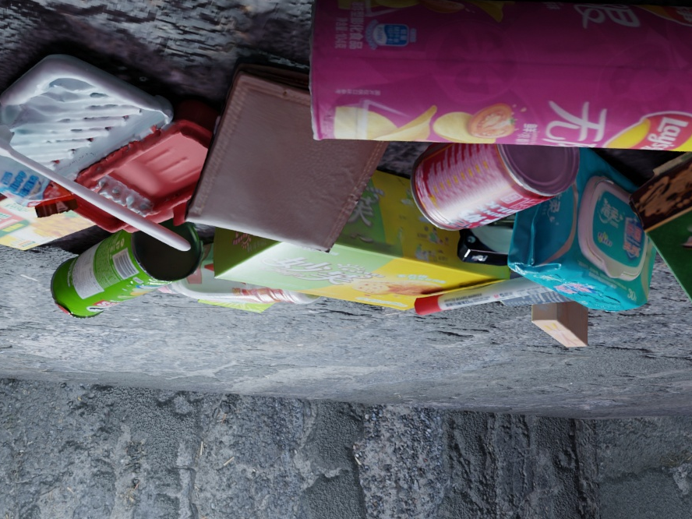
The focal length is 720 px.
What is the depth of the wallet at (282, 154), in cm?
44.1
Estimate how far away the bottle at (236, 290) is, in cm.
74.2
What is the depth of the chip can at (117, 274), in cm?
72.8
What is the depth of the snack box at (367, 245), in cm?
61.4
